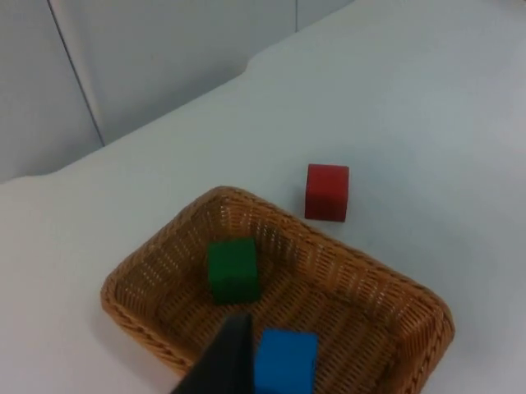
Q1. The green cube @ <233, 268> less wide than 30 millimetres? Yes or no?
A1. no

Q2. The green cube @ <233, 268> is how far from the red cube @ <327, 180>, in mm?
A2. Looks like 168 millimetres.

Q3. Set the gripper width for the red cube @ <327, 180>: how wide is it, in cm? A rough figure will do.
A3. Looks like 5 centimetres.

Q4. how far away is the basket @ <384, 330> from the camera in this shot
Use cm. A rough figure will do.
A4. Its depth is about 50 centimetres.

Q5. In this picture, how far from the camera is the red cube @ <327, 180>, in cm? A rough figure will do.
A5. Roughly 59 centimetres from the viewpoint.

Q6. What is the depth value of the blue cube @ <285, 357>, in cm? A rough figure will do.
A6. 42 centimetres.

